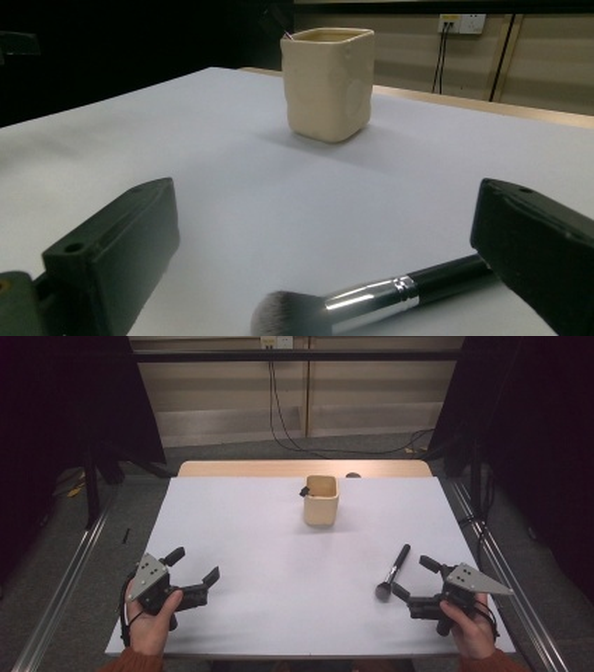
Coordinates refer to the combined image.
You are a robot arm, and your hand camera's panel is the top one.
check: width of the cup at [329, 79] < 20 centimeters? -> Yes.
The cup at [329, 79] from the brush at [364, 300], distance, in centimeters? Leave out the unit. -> 20.8
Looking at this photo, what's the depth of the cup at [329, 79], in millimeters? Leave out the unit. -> 296
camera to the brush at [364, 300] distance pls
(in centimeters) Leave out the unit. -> 15.7
